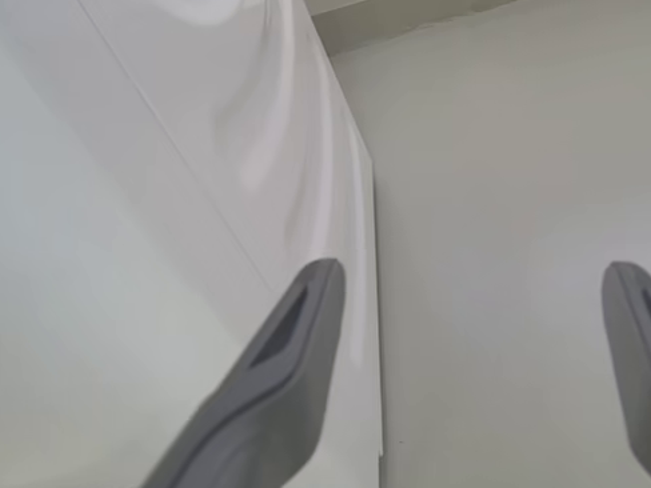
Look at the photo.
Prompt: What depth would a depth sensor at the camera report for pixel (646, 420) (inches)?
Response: 3.2 in

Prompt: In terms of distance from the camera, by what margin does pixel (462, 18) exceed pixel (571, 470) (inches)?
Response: 22.8 in

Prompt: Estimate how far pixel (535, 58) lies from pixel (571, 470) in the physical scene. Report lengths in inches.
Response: 24.5 in

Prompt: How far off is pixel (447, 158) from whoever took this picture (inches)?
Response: 31.8 in

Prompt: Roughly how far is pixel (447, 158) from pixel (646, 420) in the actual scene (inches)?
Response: 29.4 in

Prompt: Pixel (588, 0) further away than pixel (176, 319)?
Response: yes

